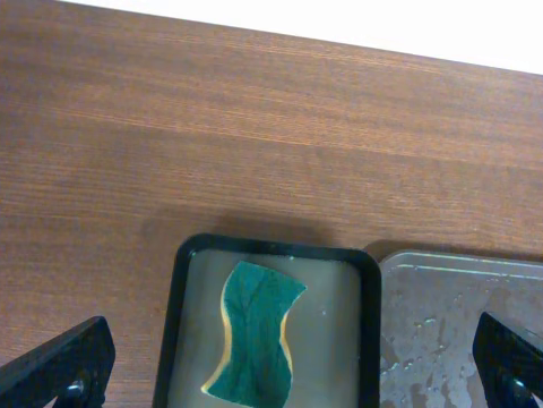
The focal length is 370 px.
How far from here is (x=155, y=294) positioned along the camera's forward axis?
35.2 centimetres

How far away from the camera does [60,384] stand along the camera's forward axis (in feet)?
0.25

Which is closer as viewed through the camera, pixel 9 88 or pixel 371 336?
pixel 371 336

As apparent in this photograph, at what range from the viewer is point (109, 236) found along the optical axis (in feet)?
1.20

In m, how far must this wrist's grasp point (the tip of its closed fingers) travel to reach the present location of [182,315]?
0.27

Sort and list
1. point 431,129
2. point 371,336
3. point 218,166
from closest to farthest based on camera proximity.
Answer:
1. point 371,336
2. point 218,166
3. point 431,129

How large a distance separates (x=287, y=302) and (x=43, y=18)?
414 millimetres

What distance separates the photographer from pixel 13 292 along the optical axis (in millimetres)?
341

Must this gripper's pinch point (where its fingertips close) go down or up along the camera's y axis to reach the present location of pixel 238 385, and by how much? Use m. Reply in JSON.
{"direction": "down", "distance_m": 0.116}

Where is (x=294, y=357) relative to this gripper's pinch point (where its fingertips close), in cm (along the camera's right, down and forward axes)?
(1.6, 11.0, 24.8)

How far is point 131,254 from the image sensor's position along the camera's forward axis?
1.185 feet

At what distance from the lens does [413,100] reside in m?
0.45

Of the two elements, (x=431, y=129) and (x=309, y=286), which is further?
(x=431, y=129)

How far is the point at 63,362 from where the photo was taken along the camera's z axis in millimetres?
78

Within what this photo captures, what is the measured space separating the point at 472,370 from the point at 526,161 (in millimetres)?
267

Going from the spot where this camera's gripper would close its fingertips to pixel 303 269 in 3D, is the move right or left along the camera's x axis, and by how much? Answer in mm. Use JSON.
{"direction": "right", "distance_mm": 27}

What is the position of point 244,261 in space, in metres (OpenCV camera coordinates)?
(-0.023, 0.051, 0.333)

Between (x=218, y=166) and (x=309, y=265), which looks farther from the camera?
(x=218, y=166)

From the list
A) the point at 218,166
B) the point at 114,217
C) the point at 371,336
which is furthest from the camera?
the point at 218,166

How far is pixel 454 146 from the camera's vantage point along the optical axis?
436 mm

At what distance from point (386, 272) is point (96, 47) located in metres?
0.41

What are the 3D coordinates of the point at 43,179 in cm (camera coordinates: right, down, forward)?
(-22.4, -2.4, 37.5)

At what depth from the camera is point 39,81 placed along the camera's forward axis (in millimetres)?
406

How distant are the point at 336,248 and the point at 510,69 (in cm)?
37.8

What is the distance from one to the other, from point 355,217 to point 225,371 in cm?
20.1

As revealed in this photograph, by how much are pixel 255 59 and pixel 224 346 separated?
321mm

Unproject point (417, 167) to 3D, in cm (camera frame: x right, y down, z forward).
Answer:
(17.3, -4.3, 42.2)
